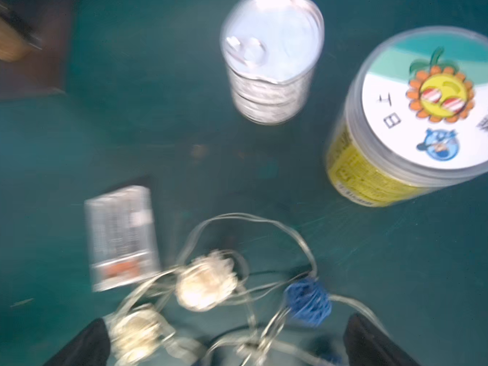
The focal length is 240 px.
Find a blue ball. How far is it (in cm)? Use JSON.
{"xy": [308, 302], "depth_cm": 19.1}
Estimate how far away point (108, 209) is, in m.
0.240
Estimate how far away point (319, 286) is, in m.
0.195
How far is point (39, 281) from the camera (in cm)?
23.3
